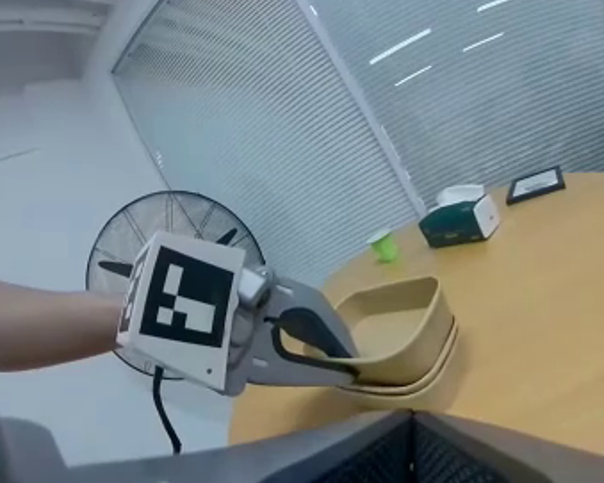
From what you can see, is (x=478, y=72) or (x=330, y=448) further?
(x=478, y=72)

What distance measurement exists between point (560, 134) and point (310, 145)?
100.0cm

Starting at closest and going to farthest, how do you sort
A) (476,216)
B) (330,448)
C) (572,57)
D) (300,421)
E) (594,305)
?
(330,448) < (594,305) < (300,421) < (476,216) < (572,57)

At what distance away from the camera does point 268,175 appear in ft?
4.180

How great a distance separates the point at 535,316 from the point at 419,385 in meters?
0.162

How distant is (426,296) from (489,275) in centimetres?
16.2

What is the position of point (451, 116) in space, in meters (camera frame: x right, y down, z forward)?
(0.513, -0.489, 0.863)

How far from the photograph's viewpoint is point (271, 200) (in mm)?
1308

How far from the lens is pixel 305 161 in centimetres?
117.3

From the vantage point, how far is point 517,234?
38.8 centimetres

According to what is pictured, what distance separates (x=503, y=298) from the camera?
27.6cm

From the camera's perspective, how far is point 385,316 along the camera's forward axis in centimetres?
32.2

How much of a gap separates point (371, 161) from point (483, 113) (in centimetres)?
47.2

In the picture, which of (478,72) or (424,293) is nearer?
(424,293)

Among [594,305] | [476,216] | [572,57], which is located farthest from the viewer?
[572,57]

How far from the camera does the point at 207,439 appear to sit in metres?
1.283

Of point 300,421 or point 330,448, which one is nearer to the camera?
point 330,448

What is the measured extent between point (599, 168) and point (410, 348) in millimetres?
1180

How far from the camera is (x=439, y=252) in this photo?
1.806ft

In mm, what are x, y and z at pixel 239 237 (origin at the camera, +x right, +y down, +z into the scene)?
(-275, -17, 1261)

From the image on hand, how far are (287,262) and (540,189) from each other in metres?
1.139

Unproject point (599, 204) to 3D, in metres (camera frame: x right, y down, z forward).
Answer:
(0.498, -0.091, 0.278)

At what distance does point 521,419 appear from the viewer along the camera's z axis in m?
0.136
